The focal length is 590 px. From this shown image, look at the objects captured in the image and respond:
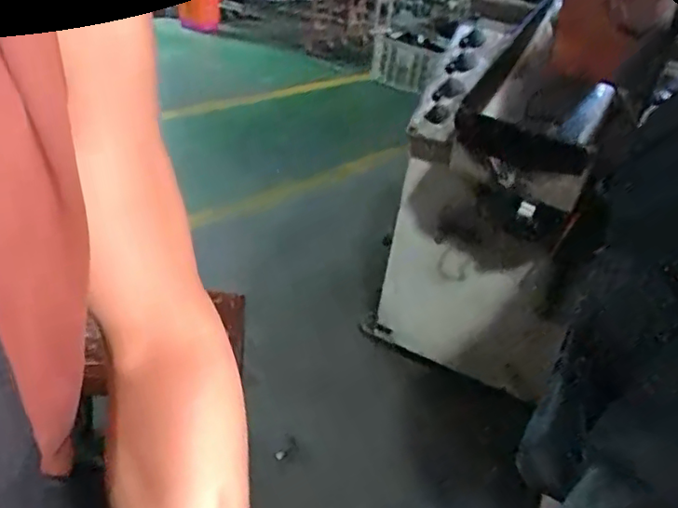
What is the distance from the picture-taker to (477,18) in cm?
127.2

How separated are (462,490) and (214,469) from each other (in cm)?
115.5

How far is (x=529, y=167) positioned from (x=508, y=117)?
0.128 metres

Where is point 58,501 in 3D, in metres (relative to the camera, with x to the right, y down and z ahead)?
(-0.180, 0.158, 0.376)

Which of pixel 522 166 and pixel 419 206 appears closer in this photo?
pixel 522 166

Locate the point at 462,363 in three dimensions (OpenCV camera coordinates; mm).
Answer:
(299, 265, 1422)

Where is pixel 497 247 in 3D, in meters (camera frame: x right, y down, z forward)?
(0.312, -0.012, 1.155)

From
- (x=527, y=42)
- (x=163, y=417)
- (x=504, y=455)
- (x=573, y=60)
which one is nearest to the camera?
(x=163, y=417)

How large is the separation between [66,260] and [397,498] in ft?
4.428

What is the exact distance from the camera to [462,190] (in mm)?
1192

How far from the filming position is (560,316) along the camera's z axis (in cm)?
110.8

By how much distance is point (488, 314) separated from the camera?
1.346 m

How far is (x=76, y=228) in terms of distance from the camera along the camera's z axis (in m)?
0.275

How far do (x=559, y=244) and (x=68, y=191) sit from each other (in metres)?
0.945

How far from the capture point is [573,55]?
1041 millimetres

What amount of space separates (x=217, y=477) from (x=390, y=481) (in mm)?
1263

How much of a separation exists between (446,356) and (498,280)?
10.55 inches

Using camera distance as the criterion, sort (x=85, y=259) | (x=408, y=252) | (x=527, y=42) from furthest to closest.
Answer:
(x=408, y=252) > (x=527, y=42) > (x=85, y=259)

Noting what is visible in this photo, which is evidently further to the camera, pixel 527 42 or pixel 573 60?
pixel 527 42

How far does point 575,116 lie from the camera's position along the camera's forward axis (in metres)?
1.063

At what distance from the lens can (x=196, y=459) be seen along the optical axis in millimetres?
324

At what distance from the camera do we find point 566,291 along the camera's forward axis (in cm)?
107.4

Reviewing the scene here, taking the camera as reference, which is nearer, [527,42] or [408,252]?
[527,42]
